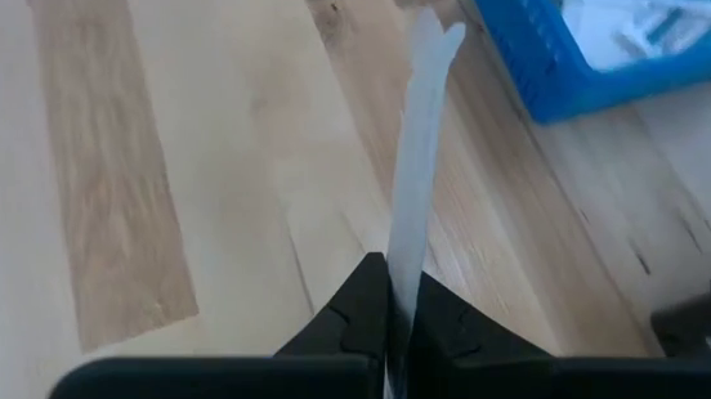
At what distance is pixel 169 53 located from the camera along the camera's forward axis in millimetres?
198

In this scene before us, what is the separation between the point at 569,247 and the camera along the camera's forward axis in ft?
0.54

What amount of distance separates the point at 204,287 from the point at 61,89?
0.388ft

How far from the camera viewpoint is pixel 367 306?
2.93 inches

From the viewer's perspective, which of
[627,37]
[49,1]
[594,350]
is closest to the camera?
[594,350]

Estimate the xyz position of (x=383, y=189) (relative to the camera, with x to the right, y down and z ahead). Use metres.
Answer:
(0.012, -0.004, 0.180)

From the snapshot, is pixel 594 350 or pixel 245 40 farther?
pixel 245 40

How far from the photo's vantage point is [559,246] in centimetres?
16.6

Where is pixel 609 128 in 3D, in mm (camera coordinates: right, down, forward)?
(115, -32, 190)

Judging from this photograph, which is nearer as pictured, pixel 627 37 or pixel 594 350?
pixel 594 350

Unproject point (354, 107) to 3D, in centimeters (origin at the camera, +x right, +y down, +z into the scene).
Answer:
(0.0, -4.3, 19.4)

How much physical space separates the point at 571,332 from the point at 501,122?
9.3cm

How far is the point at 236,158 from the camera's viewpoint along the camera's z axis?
0.18 metres

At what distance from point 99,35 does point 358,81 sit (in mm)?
128

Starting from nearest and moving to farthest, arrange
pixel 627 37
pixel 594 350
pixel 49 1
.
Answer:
pixel 594 350 → pixel 627 37 → pixel 49 1

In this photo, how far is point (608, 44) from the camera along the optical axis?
7.22 inches

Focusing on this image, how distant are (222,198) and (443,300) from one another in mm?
123

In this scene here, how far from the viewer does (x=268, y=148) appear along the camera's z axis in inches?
7.28

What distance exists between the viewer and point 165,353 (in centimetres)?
15.4

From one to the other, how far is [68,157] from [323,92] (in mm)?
116

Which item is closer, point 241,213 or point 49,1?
point 241,213

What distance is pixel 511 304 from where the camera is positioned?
158mm

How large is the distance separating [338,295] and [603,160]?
6.02 inches
